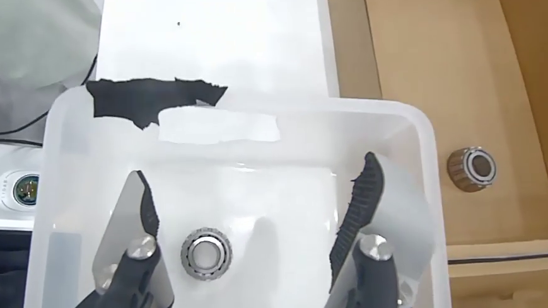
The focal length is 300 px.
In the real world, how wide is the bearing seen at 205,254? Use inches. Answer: I'd put it at 1.4 in.
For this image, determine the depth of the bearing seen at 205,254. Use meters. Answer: Around 0.218 m.
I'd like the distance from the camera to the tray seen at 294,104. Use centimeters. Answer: Somewhere near 15.9 cm.
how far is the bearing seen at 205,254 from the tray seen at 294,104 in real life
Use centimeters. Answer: About 12.5 cm.
